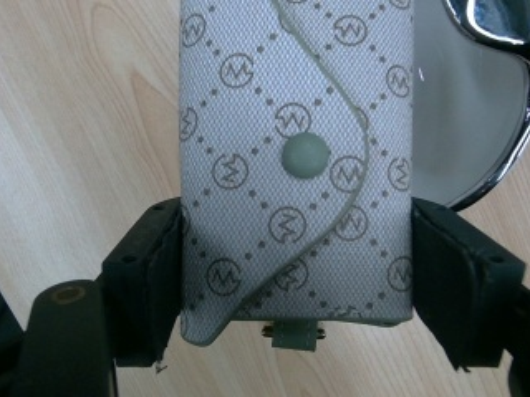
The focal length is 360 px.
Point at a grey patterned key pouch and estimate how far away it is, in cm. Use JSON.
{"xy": [295, 65], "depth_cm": 7.9}
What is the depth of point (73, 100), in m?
0.21
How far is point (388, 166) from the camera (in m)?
0.08
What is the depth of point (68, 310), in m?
0.06
